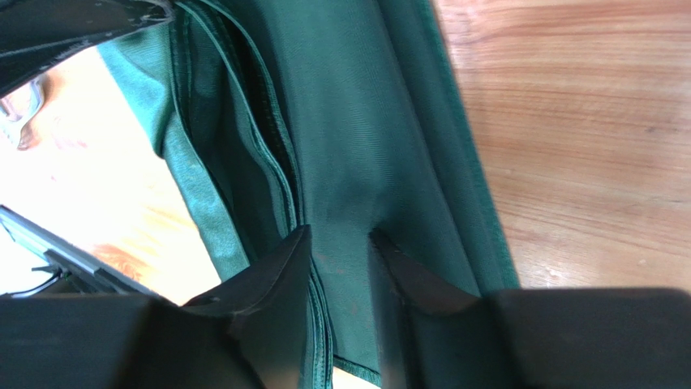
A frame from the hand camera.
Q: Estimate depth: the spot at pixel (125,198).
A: ~28.5 centimetres
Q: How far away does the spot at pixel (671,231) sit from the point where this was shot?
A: ~9.4 centimetres
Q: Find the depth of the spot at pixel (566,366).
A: ~3.0 centimetres
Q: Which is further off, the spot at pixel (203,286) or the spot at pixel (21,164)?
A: the spot at pixel (21,164)
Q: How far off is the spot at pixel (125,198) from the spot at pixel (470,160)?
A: ~28.0 centimetres
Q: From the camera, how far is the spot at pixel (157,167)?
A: ~23.0 centimetres
